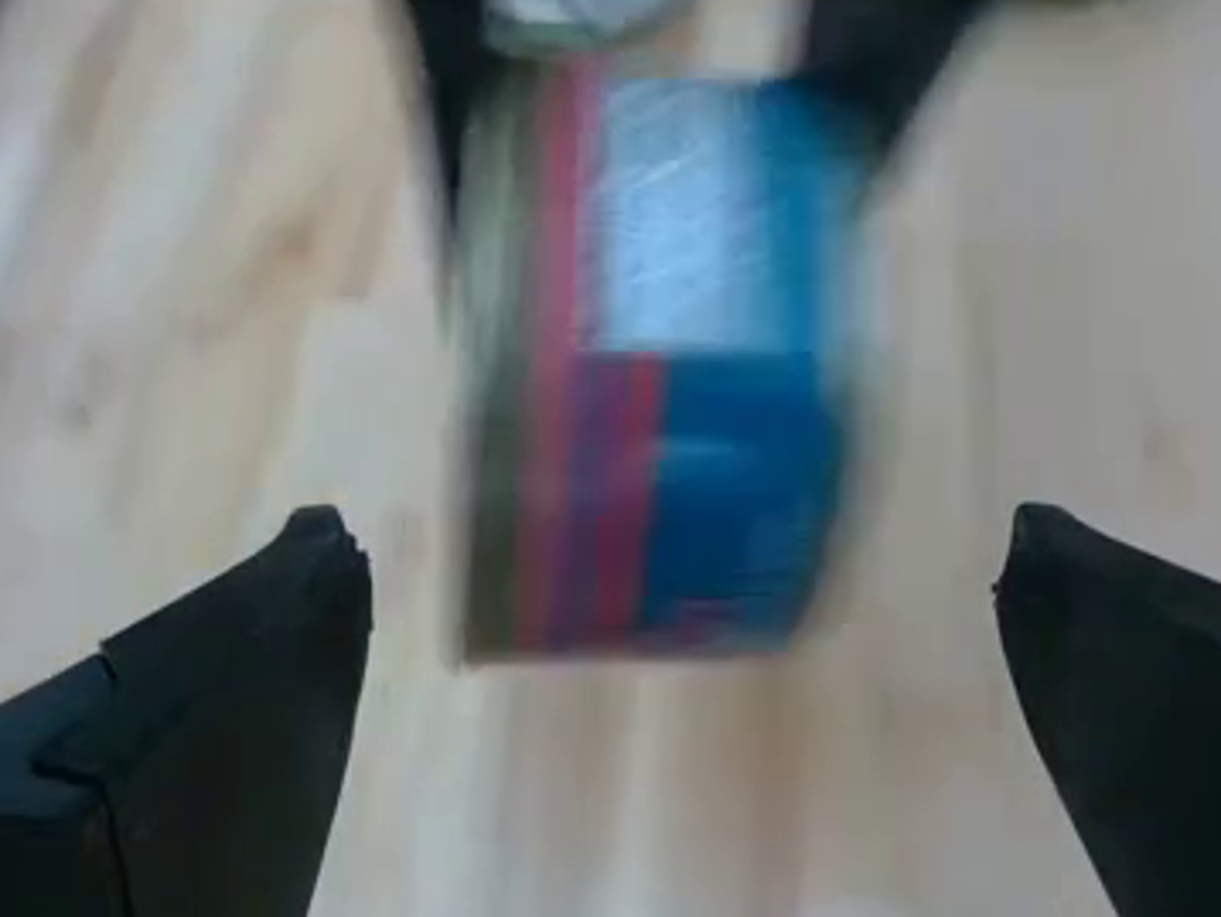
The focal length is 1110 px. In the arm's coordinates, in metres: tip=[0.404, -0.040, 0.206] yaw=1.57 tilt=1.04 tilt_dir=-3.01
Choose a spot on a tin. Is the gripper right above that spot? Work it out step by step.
Tin: pixel (653, 366)
Spot straight below the gripper: (717, 675)
Offset right in the image ≈ -0.001 m
Offset up in the image ≈ 0.022 m
Image right, in the arm's axes = (cos(yaw), sin(yaw)) = (cos(1.57), sin(1.57)) = (0.001, 1.000)
Image up, in the arm's axes = (-sin(yaw), cos(yaw)) = (-1.000, 0.001)
Move = offset right × image right + offset up × image up = -0.001 × (0.001, 1.000) + 0.022 × (-1.000, 0.001) = (-0.022, -0.001) m
Target = tip + move = (0.404, -0.040) + (-0.022, -0.001) = (0.382, -0.041) m
Length of the move = √((-0.022)² + (-0.001)²) = 0.022 m
Lined up (within 0.02 m)? 0.022 ≥ 0.02, so no
